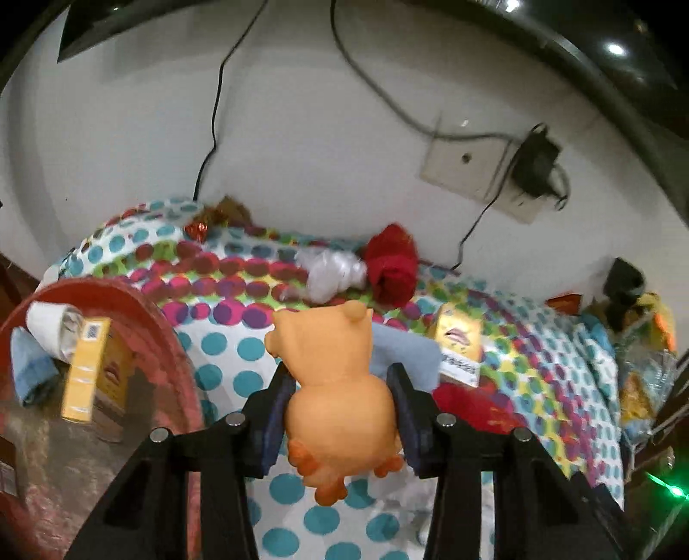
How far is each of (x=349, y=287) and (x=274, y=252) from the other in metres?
0.108

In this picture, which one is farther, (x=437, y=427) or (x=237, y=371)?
(x=237, y=371)

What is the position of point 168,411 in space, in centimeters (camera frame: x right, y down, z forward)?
(-13.6, 9.0, 16.3)

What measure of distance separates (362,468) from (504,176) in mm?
324

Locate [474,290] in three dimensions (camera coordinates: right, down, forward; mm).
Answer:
(191, -11, 344)

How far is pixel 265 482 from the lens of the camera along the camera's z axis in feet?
0.489

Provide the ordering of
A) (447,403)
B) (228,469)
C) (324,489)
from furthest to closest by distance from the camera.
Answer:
(447,403)
(324,489)
(228,469)

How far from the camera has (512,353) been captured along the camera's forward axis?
10.90 inches

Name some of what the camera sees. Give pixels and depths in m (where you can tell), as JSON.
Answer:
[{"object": "crumpled clear plastic bag", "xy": [329, 276]}, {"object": "grey-blue cloth", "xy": [405, 353], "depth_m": 0.187}, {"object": "orange toy animal", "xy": [333, 384], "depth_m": 0.102}, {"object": "spotted sheet", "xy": [241, 379], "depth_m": 0.201}, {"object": "red basket", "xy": [172, 345], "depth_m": 0.166}, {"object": "yellow box", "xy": [458, 347], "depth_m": 0.229}]

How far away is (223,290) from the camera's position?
260mm

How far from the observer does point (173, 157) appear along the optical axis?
28.6 centimetres

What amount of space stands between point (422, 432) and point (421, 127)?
28.7cm

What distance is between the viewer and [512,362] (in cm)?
26.7

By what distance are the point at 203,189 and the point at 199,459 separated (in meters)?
0.368

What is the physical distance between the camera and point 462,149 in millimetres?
239

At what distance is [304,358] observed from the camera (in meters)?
0.106

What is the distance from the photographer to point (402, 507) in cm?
14.9

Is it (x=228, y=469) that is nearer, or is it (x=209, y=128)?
(x=228, y=469)
